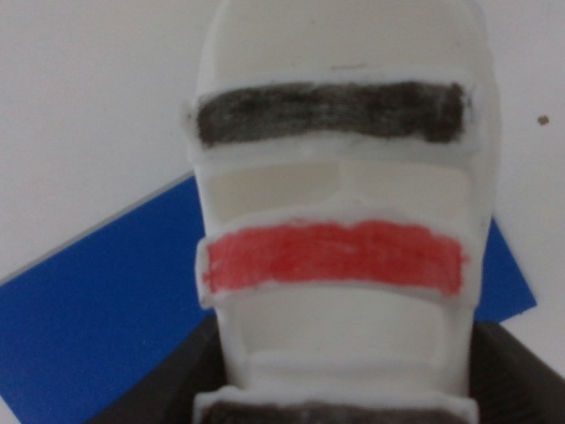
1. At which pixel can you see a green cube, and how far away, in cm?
Not in view
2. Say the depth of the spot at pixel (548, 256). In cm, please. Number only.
18.9
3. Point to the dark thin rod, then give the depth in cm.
Dark thin rod not found
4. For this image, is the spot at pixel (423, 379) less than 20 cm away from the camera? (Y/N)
Y
